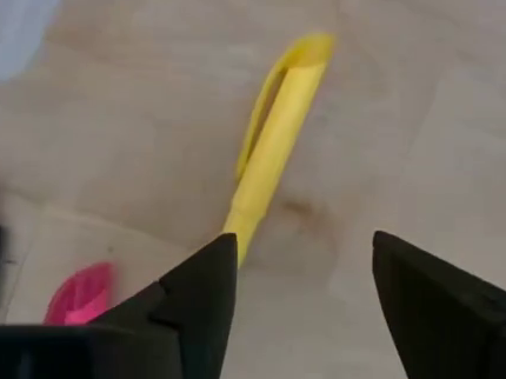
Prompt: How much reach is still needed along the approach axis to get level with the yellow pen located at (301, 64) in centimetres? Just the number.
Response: 4

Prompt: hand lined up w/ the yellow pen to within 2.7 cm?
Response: no

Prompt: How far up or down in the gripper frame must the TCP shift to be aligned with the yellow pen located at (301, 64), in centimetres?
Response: up: 5

